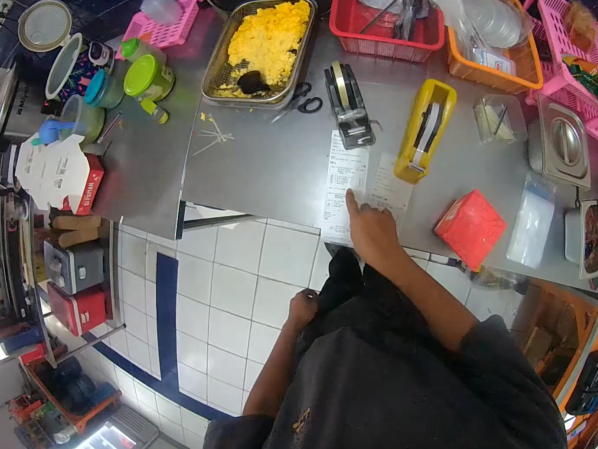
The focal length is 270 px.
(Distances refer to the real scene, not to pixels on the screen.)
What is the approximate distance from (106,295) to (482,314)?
2616 mm

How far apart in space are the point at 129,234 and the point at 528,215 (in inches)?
85.82

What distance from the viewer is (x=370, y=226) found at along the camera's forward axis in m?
0.438

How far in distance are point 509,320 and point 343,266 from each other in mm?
1110

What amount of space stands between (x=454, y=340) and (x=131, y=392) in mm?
2970

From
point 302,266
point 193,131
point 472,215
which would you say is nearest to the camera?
point 472,215

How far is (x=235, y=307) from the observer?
5.030ft

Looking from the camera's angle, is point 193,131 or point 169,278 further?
point 169,278

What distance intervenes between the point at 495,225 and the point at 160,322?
2.057 metres

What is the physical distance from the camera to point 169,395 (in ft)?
5.849

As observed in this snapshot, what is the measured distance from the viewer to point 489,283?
86.5cm

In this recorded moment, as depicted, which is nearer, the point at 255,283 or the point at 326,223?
the point at 326,223

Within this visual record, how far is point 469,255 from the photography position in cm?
37.5

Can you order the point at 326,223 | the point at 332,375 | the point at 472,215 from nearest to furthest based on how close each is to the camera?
the point at 332,375 < the point at 472,215 < the point at 326,223

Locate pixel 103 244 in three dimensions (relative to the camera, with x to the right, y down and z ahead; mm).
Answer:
(-1489, 132, 1629)

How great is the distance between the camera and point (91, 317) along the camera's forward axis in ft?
4.947

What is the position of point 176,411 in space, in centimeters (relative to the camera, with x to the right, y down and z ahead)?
(-111.0, 163.4, 175.8)

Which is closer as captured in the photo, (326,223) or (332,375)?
(332,375)

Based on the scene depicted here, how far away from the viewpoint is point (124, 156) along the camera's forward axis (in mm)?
654

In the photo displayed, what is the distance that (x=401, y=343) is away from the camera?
35.6 cm

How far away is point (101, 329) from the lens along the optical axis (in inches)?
77.42

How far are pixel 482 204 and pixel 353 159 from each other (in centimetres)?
26.5

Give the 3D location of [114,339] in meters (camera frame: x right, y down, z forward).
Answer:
(-1.716, 1.029, 1.866)
